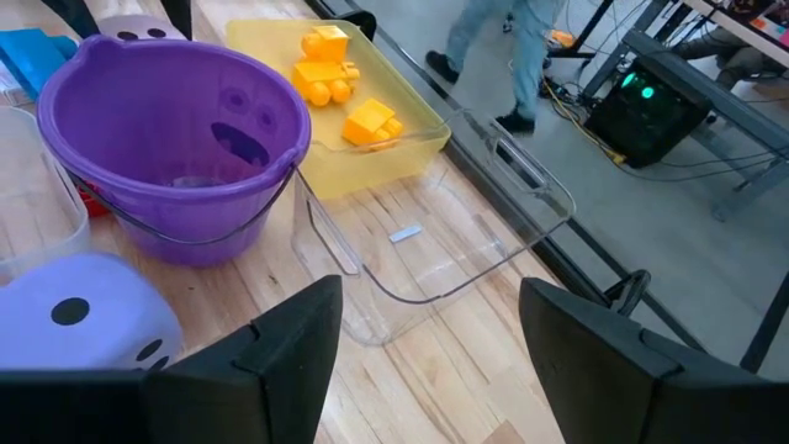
<question>I need the distance from the fingertips to the purple die located at column 80, row 323. (in centimeters)</question>
<answer>22.2 centimetres</answer>
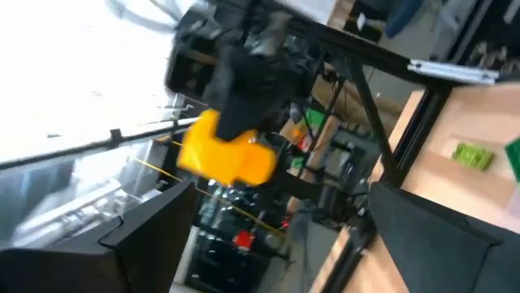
<question>I need the distance from the fingertips to the brick located at column 223, row 150. (in centimeters)</question>
<answer>7.2 centimetres</answer>
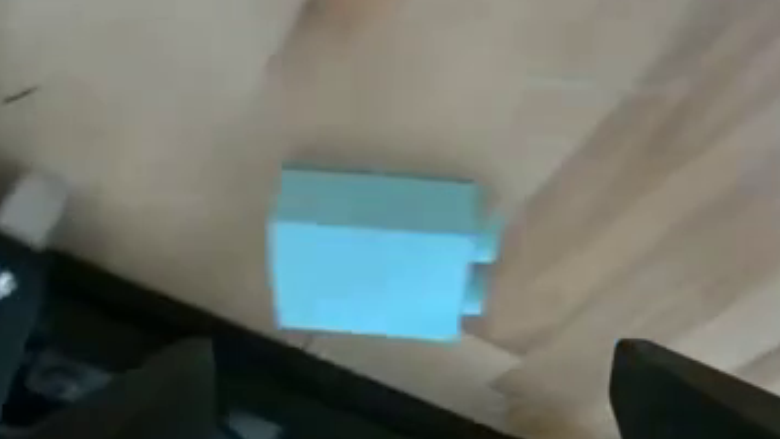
<question>I need the distance from the fingertips to the light blue brick located at column 379, row 254. (in centimeters)</question>
<answer>3.4 centimetres</answer>
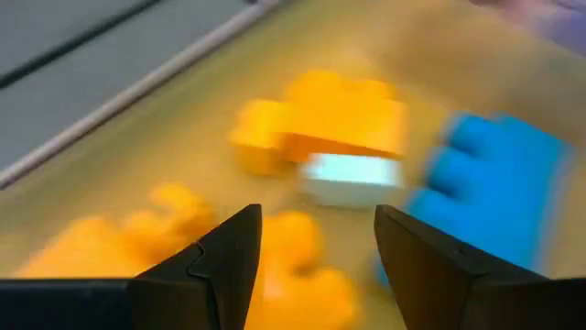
<question>I need the distance from the fingertips to the blue brick located at column 495, row 183. (in centimeters)</question>
<answer>10.2 centimetres</answer>
